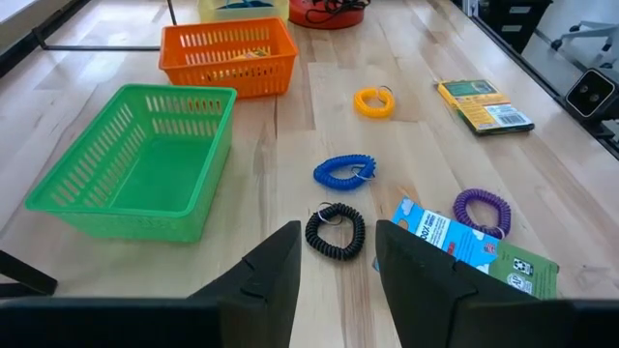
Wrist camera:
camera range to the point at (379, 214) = 27.7cm
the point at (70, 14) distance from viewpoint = 55.2cm
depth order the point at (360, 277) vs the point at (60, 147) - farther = The point at (60, 147)
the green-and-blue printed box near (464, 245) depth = 22.7cm
